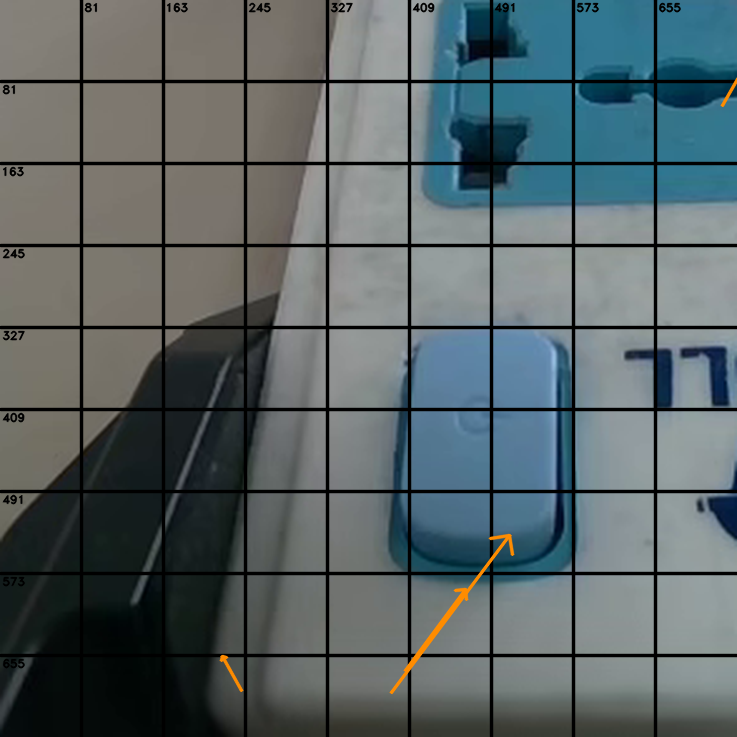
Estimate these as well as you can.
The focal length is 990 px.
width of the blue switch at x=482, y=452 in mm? 12 mm wide.
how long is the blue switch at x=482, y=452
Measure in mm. 18 mm end to end.
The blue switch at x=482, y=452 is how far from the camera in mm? I'd say 68 mm.
